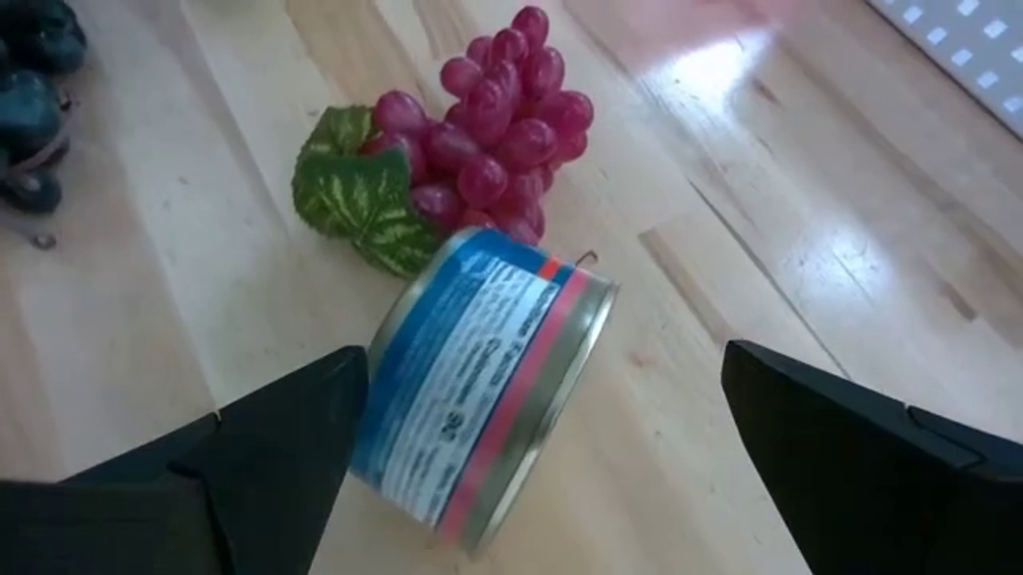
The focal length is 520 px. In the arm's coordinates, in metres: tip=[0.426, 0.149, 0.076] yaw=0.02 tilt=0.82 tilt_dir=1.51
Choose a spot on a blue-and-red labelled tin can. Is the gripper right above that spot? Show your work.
Blue-and-red labelled tin can: pixel (485, 341)
Where the gripper would land: (557, 374)
Gap right in the picture: about -0.015 m
Gap up in the picture: about 0.007 m
Picture right, in the arm's axes = (cos(yaw), sin(yaw)) = (cos(0.02), sin(0.02)) = (1.000, 0.020)
Picture up, in the arm's axes = (-sin(yaw), cos(yaw)) = (-0.020, 1.000)
Move = gap right * picture right + gap up * picture up = -0.015 * (1.000, 0.020) + 0.007 * (-0.020, 1.000) = (-0.015, 0.007) m
New position = tip + move = (0.426, 0.149) + (-0.015, 0.007) = (0.411, 0.156) m
Length of the move = sqrt((-0.015)^2 + 0.007^2) = 0.017 m
Lined up (within 0.02 m)? 0.017 < 0.02, so yes
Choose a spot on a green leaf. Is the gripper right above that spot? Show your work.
Green leaf: pixel (342, 130)
Where the gripper would land: (557, 374)
Gap right in the picture: about -0.065 m
Gap up in the picture: about 0.094 m
Picture right, in the arm's axes = (cos(yaw), sin(yaw)) = (cos(0.02), sin(0.02)) = (1.000, 0.020)
Picture up, in the arm's axes = (-sin(yaw), cos(yaw)) = (-0.020, 1.000)
Move = gap right * picture right + gap up * picture up = -0.065 * (1.000, 0.020) + 0.094 * (-0.020, 1.000) = (-0.067, 0.093) m
New position = tip + move = (0.426, 0.149) + (-0.067, 0.093) = (0.359, 0.242) m
Length of the move = sqrt((-0.067)^2 + 0.093^2) = 0.115 m
Lined up (within 0.02 m)? 0.115 >= 0.02, so no
